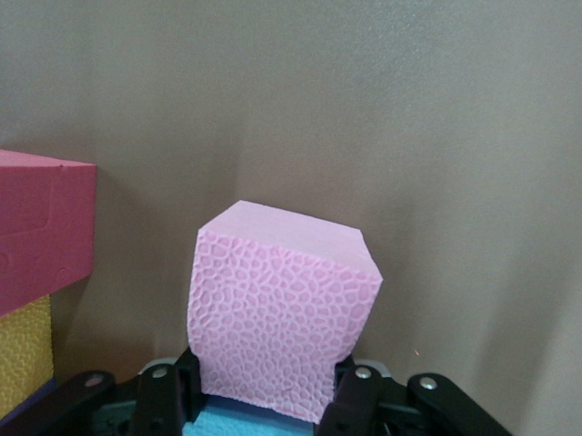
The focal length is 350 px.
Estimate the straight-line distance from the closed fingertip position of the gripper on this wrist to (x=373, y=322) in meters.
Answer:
0.055

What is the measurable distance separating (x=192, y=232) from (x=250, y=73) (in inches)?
3.28

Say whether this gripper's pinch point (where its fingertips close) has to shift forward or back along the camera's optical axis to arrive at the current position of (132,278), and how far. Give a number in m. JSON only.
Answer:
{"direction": "forward", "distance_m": 0.023}

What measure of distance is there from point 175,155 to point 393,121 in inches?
4.16

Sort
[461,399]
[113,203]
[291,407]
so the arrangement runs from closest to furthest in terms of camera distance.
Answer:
[461,399] → [291,407] → [113,203]

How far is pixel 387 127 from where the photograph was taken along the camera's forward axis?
0.164 metres

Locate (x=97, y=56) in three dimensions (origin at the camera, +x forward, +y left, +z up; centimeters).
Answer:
(16.8, 9.4, 7.9)

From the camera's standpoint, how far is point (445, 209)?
0.554 feet

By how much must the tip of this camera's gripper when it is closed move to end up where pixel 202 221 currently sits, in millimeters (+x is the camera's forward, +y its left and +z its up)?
(15, 36, 63)

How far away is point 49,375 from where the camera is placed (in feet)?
0.655

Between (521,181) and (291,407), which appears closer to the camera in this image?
(291,407)

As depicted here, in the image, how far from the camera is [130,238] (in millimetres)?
184

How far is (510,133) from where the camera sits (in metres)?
0.160

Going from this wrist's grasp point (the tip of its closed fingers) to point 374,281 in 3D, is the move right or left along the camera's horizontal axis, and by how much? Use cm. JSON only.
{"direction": "right", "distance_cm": 3.6}

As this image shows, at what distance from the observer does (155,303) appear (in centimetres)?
18.9

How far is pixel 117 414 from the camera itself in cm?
10.4

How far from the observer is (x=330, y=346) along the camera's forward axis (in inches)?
4.82

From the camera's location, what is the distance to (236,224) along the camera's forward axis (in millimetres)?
130

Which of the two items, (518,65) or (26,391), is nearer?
(518,65)

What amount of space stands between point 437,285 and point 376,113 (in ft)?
0.294

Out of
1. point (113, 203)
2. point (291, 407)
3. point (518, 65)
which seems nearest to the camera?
point (291, 407)

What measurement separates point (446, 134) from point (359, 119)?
0.041m

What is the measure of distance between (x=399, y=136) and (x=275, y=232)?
7.9 cm

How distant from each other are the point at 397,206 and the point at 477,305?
2.58 inches

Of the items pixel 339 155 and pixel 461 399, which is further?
pixel 339 155

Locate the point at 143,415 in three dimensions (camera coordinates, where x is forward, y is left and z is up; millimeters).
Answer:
(88, 38, -49)

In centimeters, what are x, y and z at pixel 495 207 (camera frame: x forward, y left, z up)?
(16.7, -9.6, 0.7)
